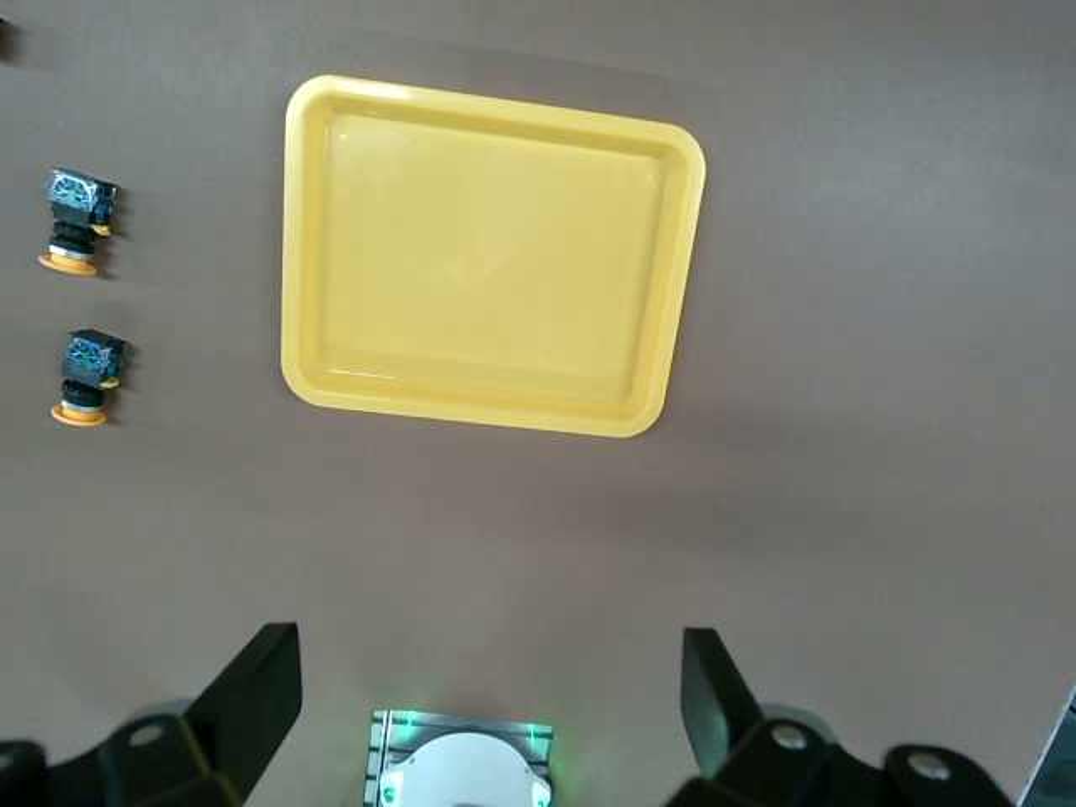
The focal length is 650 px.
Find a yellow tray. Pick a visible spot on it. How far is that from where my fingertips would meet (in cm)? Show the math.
Where the fingertips would meet: pixel (499, 643), depth ≈ 16.4 cm
Yellow tray: pixel (488, 251), depth ≈ 56.0 cm
Forward = object depth − fingertip depth = 56.0 − 16.4 = 39.6 cm
Right of the fingertips ≈ -3.6 cm
Down from the fingertips ≈ -19.3 cm
Total distance = √(forward² + right² + down²) = √(39.6² + (-3.6)² + (-19.3)²) = 44.2 cm
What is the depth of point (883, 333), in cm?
59.6
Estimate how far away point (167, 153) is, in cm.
52.6
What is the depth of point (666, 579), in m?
0.657
